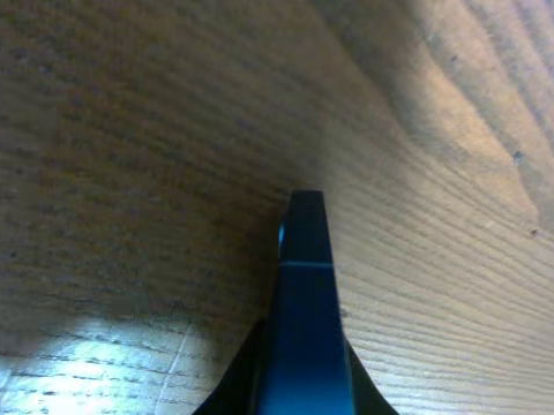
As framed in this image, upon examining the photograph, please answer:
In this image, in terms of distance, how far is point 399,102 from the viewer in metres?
0.098

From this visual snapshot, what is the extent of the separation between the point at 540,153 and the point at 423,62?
70 mm

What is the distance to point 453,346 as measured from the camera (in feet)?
0.483

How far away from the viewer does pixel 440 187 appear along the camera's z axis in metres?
0.114

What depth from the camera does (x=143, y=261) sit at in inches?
3.28

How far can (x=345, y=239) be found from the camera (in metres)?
0.105

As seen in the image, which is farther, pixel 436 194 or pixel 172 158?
pixel 436 194

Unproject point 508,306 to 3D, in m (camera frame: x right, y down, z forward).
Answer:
(0.101, 0.043, 0.156)

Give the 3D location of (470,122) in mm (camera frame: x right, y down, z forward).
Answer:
(59, -26, 111)

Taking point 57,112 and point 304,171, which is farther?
point 304,171

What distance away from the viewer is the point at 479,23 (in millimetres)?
100

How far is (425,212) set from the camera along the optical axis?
4.54 inches

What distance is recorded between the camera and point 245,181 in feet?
0.286

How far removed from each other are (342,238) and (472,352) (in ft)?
0.324

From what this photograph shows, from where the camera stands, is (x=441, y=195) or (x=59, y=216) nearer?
(x=59, y=216)

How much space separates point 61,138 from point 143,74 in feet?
0.062

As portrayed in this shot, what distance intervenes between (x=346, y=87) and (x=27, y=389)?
97 millimetres
